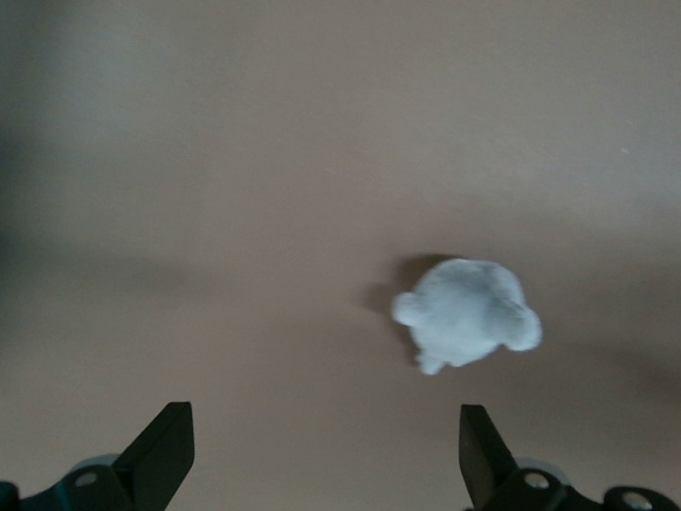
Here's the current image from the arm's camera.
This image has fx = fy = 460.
The camera is separated from the point at x=523, y=427 by 442 millimeters.
The point at x=179, y=467 appears at a camera distance of 144 millimeters.
Of the point at x=453, y=70 and the point at x=400, y=503, the lower depth value goes to the point at x=453, y=70.
Judging by eye, the point at x=496, y=339 is 326 millimeters from the camera.
From the viewpoint of this photo, the point at x=201, y=240 is 367 millimeters away.
